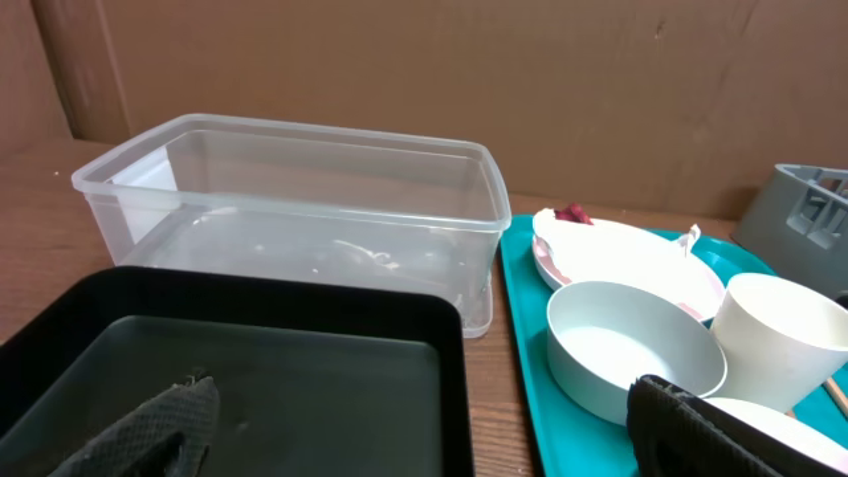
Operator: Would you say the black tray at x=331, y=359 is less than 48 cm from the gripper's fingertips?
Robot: yes
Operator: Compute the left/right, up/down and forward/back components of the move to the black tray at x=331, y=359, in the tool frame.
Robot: 6.8 cm left, 14.4 cm down, 17.2 cm forward
